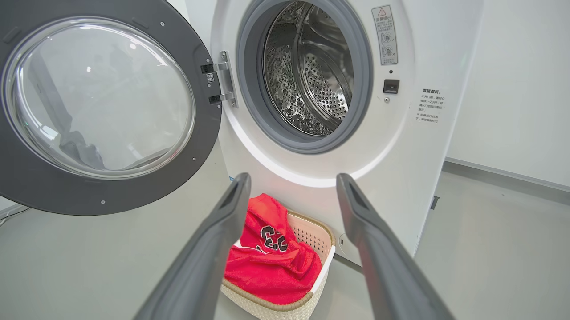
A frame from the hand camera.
**Question:** Distance of the drum from the lens? No need to be exact. Answer in a sentence.
**Answer:** The drum appears at a camera distance of 82 cm.

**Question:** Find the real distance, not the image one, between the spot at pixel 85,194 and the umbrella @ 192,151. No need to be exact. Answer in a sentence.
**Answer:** I'd need a view that shows the umbrella, and this one doesn't.

**Question:** Locate the washing machine door and estimate the distance from the camera (centimeters).
**Answer:** 104,106, 36 cm

